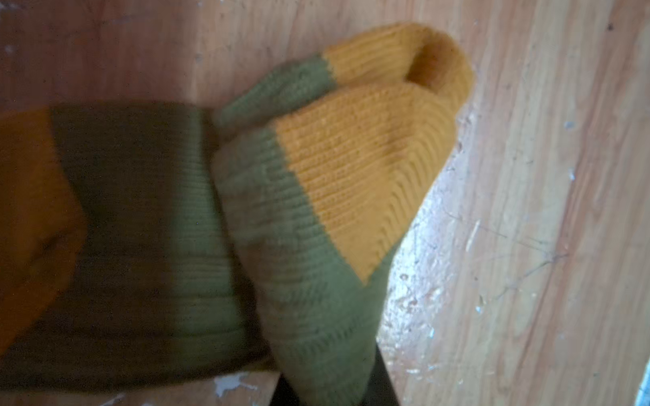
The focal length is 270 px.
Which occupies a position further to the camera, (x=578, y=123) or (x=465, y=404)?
(x=465, y=404)

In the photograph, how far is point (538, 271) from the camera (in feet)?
0.378

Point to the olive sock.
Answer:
(294, 225)

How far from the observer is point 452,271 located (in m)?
0.111

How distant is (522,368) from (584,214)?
7.0cm

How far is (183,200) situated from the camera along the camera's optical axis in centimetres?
8.9

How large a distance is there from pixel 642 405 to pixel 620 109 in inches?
5.73

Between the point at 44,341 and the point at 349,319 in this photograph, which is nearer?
the point at 349,319

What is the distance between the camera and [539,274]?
116 mm

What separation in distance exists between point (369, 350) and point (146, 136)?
8.7 cm

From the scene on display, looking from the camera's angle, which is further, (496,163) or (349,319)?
(496,163)

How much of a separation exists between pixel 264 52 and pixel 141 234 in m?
0.070

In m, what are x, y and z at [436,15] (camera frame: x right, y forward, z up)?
(0.039, 0.091, 0.062)

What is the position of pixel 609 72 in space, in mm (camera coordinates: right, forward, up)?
(112, 101, 48)

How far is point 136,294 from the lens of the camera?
95 millimetres

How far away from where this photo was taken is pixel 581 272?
117 mm

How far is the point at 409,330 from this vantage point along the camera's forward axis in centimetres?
11.5

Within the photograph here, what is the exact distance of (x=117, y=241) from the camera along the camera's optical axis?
91 millimetres
